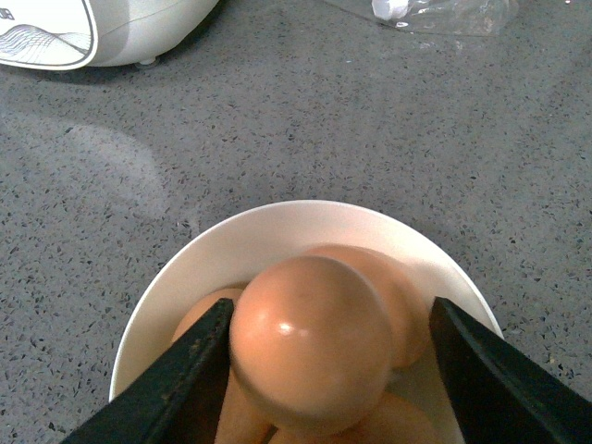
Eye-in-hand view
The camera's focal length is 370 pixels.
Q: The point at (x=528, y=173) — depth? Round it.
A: 20 centimeters
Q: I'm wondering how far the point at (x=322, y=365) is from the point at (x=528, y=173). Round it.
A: 19 centimeters
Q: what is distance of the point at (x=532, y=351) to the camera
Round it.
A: 15 centimeters
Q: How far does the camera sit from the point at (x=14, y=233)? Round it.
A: 19 centimeters
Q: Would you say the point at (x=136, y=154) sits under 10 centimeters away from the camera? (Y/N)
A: N
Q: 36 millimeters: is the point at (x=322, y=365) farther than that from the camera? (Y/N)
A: Y
